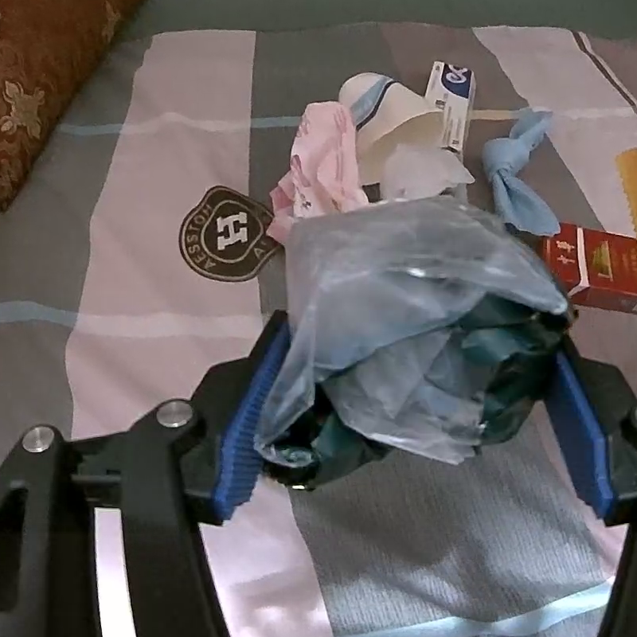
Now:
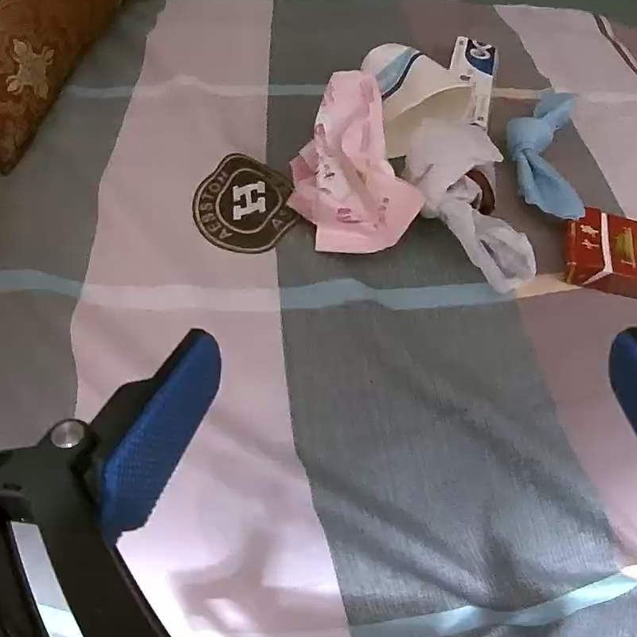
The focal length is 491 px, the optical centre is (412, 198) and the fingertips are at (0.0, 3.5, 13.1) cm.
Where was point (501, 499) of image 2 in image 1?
[483, 513]
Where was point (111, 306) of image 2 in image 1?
[104, 334]
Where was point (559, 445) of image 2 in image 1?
[538, 458]
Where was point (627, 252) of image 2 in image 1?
[604, 266]
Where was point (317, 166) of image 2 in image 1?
[293, 196]
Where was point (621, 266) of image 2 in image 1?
[598, 279]
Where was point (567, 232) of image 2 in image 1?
[543, 249]
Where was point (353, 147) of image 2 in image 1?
[329, 176]
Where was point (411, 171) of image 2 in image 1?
[384, 197]
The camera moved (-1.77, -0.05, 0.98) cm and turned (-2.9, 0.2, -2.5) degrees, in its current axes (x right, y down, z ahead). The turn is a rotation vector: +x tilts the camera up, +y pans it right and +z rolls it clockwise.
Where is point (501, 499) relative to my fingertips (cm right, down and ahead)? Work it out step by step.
Same point in image 1: (483, 513)
Lens distortion: too large to triangulate
Estimated depth: about 21.7 cm
Right of the camera: about 4.6 cm
Down from the camera: about 15.7 cm
Offset = (right, down, depth) - fingertips = (4.6, 15.7, 21.7) - (0.0, 3.5, 13.1) = (4.6, 12.2, 8.6) cm
If I closed now, would that point be between the fingertips? no
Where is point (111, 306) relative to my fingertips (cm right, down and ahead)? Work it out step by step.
Same point in image 1: (104, 334)
Lens distortion: too large to triangulate
Estimated depth: about 24.9 cm
Right of the camera: about -18.1 cm
Down from the camera: about 6.5 cm
Offset = (right, down, depth) - fingertips = (-18.1, 6.5, 24.9) - (0.0, 3.5, 13.1) = (-18.1, 3.0, 11.8) cm
If I closed now, would that point be between the fingertips? no
